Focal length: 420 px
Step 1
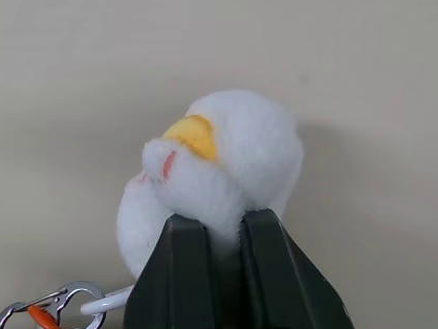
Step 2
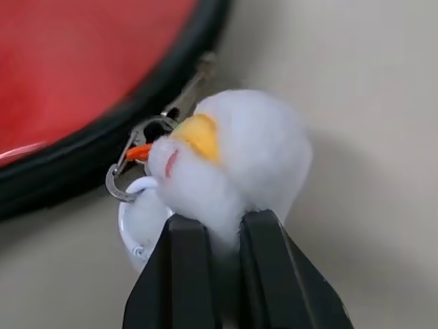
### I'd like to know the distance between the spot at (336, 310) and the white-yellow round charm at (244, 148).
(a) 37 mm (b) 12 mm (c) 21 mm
a

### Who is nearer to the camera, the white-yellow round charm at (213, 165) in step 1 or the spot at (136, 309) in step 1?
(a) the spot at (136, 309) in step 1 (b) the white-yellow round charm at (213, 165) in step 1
a

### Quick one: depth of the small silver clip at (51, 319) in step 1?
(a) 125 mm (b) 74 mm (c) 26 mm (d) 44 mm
a

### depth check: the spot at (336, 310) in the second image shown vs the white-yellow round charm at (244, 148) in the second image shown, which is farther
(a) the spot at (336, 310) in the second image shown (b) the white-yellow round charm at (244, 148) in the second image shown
b

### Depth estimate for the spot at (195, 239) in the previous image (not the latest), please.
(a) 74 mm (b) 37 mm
a

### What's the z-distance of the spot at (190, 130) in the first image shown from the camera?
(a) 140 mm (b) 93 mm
b

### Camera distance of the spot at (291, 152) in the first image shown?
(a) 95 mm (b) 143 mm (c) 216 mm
a

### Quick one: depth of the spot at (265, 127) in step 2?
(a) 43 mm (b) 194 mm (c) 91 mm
c

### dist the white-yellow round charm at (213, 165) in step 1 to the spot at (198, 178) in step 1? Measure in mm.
5 mm

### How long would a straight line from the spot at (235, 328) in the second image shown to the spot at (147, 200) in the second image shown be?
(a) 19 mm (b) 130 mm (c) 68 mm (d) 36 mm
d

